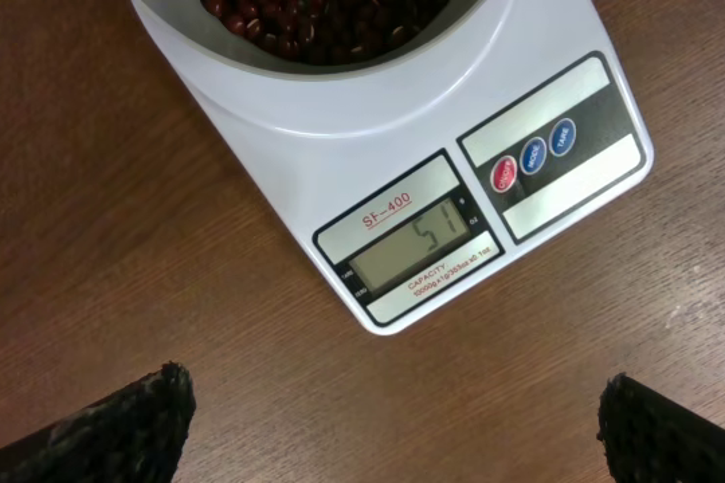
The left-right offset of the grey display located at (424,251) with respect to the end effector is 0.9 cm right.
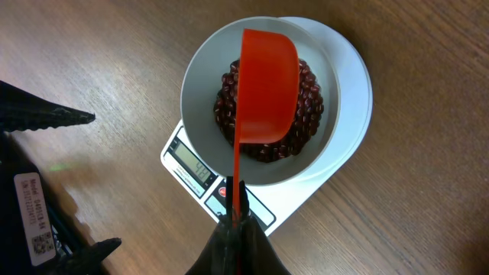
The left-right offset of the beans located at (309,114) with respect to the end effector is 5.3 cm right.
